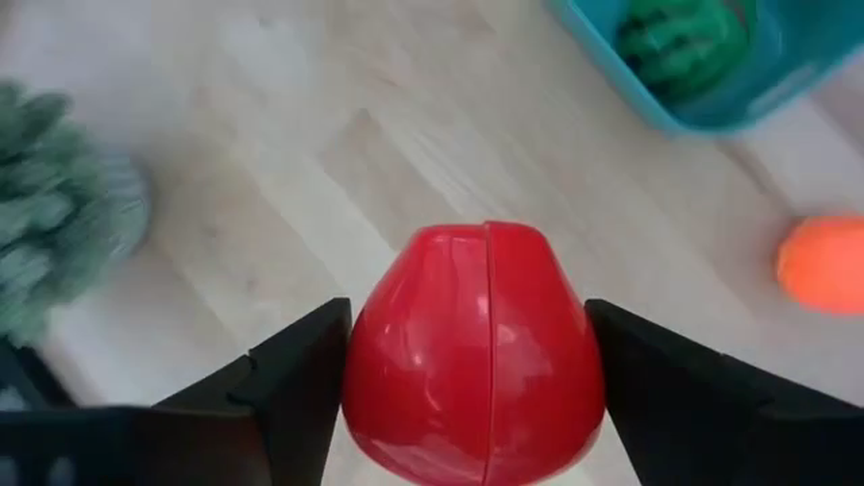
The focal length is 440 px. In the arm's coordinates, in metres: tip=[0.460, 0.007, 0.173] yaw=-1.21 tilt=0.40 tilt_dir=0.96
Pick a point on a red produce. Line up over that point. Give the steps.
Red produce: at (471, 354)
Going straight down, the gripper lands at: (475, 323)
Offset right in the image: about 0.004 m
Offset up in the image: about 0.000 m
Image right, in the arm's axes = (cos(yaw), sin(yaw)) = (cos(-1.21), sin(-1.21)) = (0.353, -0.936)
Image up, in the arm's axes = (-sin(yaw), cos(yaw)) = (0.936, 0.353)
Move = offset right * image right + offset up * image up = 0.004 * (0.353, -0.936) + 0.000 * (0.936, 0.353) = (0.001, -0.004) m
Goal = tip + move = (0.460, 0.007) + (0.001, -0.004) = (0.461, 0.003) m
Distance to move = sqrt(0.001^2 + (-0.004)^2) = 0.004 m
Lined up to begin with (within 0.02 m)? 0.004 < 0.02, so yes
